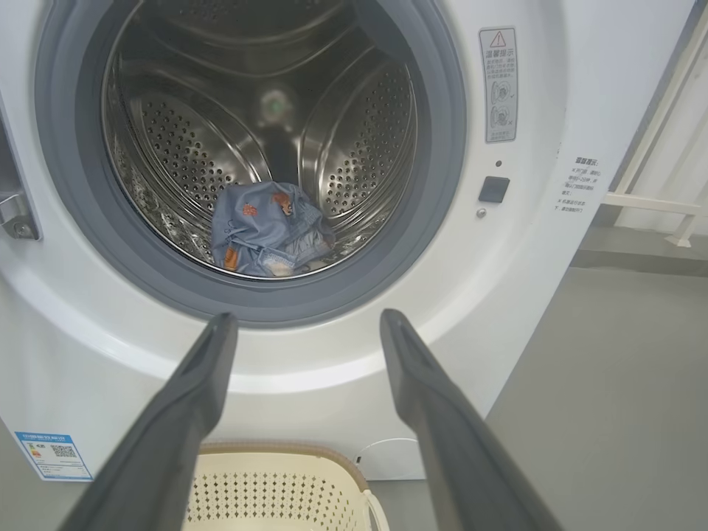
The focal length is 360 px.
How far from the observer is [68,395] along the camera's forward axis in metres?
0.348

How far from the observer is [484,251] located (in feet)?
1.157

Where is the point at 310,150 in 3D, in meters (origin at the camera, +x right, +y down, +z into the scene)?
(-0.076, -0.203, 0.622)

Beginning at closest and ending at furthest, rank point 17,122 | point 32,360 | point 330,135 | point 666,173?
1. point 17,122
2. point 32,360
3. point 330,135
4. point 666,173

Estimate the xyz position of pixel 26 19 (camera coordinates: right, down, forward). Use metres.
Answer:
(-0.209, -0.159, 0.196)

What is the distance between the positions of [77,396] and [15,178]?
23.6cm

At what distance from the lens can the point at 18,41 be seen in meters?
0.201

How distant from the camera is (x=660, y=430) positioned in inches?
27.91

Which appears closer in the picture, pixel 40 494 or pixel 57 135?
pixel 57 135

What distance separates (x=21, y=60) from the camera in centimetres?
20.7

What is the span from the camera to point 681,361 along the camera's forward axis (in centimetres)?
90.9

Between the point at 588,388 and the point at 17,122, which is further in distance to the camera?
the point at 588,388

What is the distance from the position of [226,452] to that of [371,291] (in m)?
0.259

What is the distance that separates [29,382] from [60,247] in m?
0.167

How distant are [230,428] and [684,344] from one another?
1.144m

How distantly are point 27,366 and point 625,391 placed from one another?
1.018 m

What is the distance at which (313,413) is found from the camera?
0.416 meters

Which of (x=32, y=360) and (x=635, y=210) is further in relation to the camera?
(x=635, y=210)

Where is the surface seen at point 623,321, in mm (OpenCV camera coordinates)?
(725, 150, 1022)

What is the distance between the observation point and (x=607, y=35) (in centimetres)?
25.2

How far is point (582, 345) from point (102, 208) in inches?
39.75

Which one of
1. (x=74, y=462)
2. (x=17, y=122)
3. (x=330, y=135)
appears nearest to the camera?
(x=17, y=122)

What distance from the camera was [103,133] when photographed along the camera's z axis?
27.8 cm
